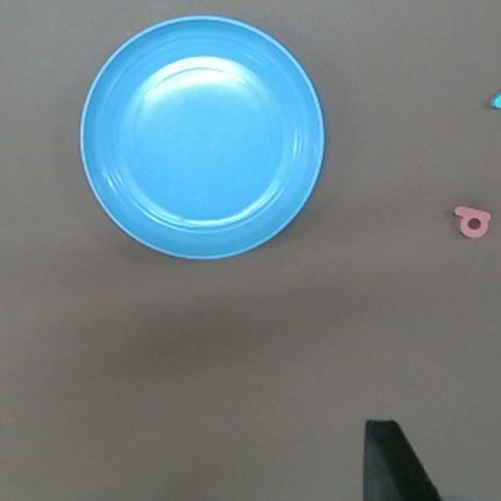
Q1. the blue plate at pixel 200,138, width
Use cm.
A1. 19.7 centimeters

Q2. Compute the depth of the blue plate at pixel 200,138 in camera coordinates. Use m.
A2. 0.547 meters

